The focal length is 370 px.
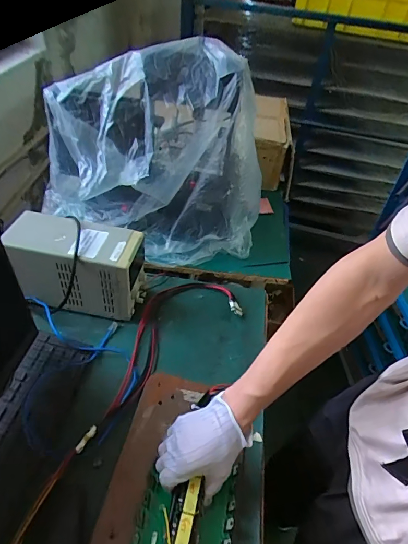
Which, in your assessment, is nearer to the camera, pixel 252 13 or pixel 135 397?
pixel 135 397

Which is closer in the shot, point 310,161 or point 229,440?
point 229,440

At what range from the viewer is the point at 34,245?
0.672 metres

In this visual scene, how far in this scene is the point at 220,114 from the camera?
0.744 meters

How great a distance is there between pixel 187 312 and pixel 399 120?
1.547 metres

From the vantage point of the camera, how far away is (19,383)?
0.615 metres

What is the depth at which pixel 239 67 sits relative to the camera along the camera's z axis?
0.696 meters

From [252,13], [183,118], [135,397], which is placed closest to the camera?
[135,397]

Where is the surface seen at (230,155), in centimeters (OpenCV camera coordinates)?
(5.7, -25.3, 79.6)

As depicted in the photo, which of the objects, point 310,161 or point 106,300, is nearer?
point 106,300

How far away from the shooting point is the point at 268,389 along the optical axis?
450mm

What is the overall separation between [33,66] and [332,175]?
1438 mm

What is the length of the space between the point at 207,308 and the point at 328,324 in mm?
418

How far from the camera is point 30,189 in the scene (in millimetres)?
1457

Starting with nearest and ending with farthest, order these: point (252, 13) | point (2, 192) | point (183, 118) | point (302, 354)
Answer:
point (302, 354) → point (183, 118) → point (2, 192) → point (252, 13)

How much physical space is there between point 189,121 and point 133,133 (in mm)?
223

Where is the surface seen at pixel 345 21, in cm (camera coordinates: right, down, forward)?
(66.2, -117.3, 171.5)

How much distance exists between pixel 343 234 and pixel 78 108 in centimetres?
157.4

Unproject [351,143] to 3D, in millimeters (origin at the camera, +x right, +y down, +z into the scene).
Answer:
(737, -643, 1829)

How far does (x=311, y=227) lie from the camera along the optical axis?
78.07 inches

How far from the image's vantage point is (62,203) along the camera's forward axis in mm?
974

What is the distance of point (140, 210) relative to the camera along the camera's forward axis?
2.837ft

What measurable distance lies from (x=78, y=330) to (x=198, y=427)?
0.363m
